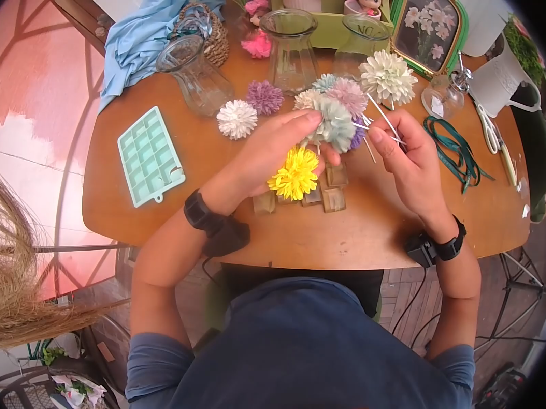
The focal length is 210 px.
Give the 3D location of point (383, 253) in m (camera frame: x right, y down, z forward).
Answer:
(0.178, 0.078, 0.299)

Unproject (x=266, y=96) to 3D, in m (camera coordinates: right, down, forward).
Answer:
(-0.007, -0.166, 0.295)

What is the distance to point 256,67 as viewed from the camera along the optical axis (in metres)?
0.362

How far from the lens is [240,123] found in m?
0.301

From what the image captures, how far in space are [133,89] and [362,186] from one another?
1.897 ft

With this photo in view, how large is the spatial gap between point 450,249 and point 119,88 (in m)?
0.725

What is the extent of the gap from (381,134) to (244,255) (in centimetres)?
25.4

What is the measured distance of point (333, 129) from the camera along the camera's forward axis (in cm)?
19.3

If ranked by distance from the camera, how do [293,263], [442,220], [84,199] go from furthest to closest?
1. [84,199]
2. [293,263]
3. [442,220]

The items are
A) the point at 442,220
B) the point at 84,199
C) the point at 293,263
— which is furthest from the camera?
the point at 84,199

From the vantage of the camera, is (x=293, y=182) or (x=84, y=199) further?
(x=84, y=199)

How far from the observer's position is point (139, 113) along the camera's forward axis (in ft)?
1.246

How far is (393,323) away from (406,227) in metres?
1.076

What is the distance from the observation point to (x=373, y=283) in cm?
50.0

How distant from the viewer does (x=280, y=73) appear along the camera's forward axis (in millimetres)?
320

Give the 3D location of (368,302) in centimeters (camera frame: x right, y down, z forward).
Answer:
(25.5, 25.5, 46.9)

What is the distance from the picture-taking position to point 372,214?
0.305 m

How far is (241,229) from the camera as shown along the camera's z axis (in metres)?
0.248

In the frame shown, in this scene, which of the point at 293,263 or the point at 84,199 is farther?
the point at 84,199

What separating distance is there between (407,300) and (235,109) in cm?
132.6

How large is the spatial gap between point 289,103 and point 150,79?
364mm

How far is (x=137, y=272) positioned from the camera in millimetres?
263
